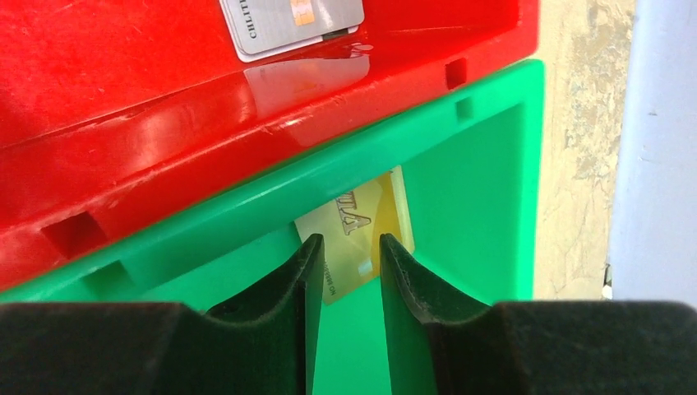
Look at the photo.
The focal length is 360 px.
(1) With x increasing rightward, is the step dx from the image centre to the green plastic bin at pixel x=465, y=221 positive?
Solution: yes
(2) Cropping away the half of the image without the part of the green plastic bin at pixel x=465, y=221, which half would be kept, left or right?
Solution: right
